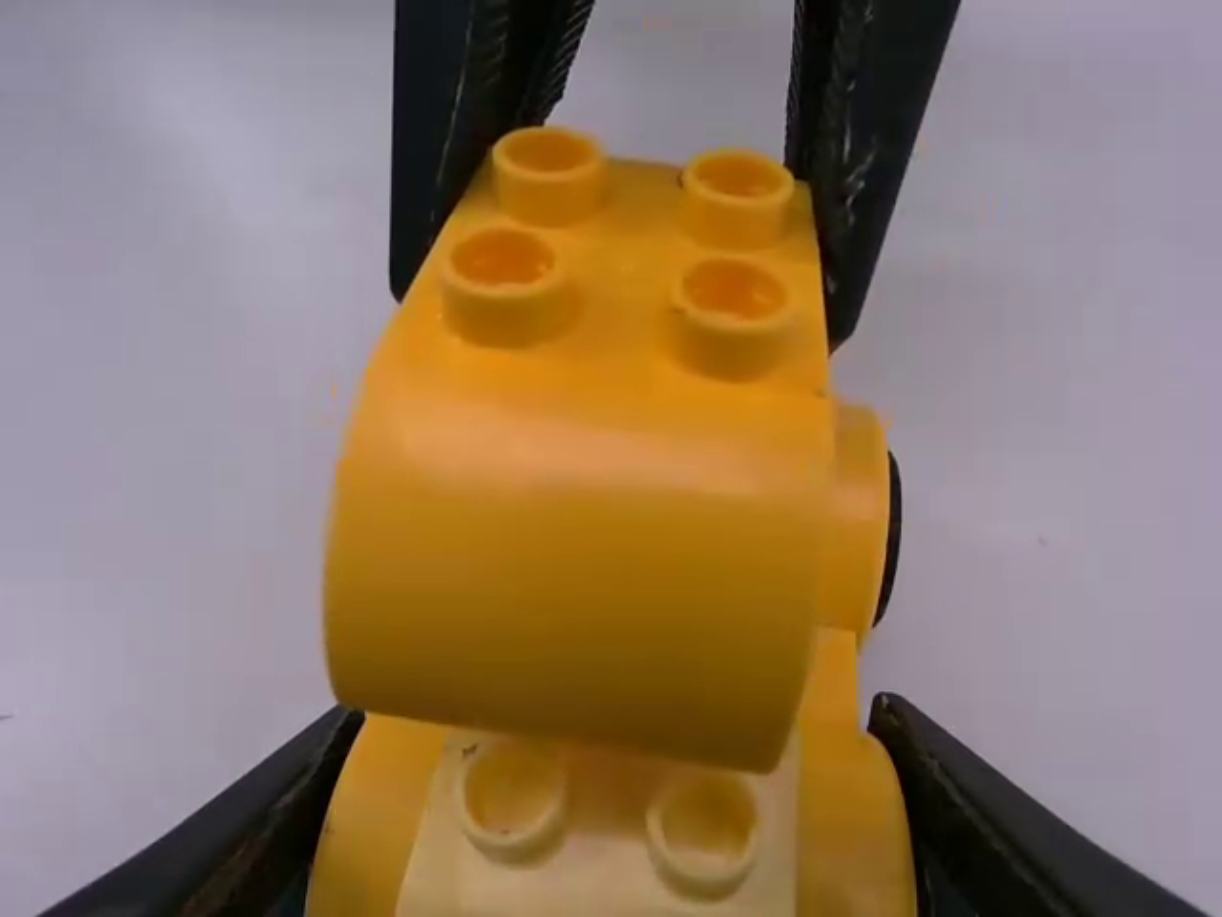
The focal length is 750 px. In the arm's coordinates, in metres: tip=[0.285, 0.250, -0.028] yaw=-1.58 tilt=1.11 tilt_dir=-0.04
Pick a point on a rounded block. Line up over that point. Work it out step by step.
Rounded block: at (575, 537)
Where the gripper would land: (618, 742)
Offset right in the picture ≈ -0.005 m
Offset up in the picture ≈ -0.004 m
Picture right, in the arm's axes = (cos(yaw), sin(yaw)) = (cos(-1.58), sin(-1.58)) = (-0.009, -1.000)
Picture up, in the arm's axes = (-sin(yaw), cos(yaw)) = (1.000, -0.009)
Move = offset right · picture right + offset up · picture up = -0.005 · (-0.009, -1.000) + (-0.004) · (1.000, -0.009) = (-0.004, 0.005) m
Goal = tip + move = (0.285, 0.250) + (-0.004, 0.005) = (0.281, 0.255) m
Length of the move = √((-0.004)² + 0.005²) = 0.006 m
Lined up before moving (within 0.02 m)? 0.006 < 0.02, so yes
